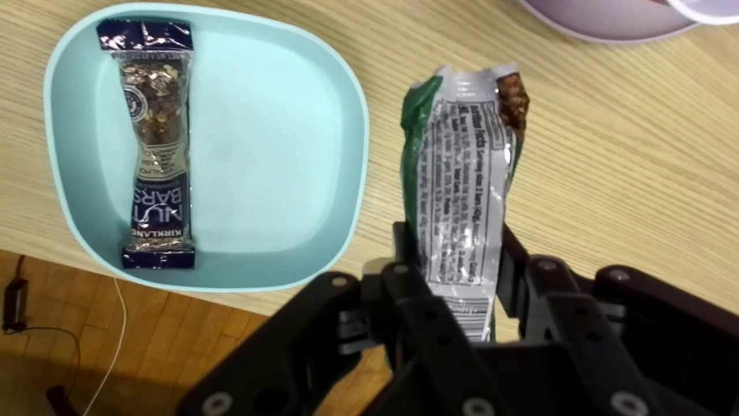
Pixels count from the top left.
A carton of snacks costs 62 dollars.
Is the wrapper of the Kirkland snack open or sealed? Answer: It looks sealed, with both dark blue ends closed.
Tell me how far into the scene the nut bar at pixel <160, 152> sits, measured from the camera. Answer: 26.5 centimeters
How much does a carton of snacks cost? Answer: 62 dollars
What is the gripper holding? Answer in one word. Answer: Bar
What distance is there between the surface at <97, 82> and the nut bar at pixel <160, 152>? Answer: 5.5 centimeters
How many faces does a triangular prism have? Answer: Five faces
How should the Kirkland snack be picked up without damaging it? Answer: Grip it gently around the middle of the wrapper so that it doesn't get crushed.
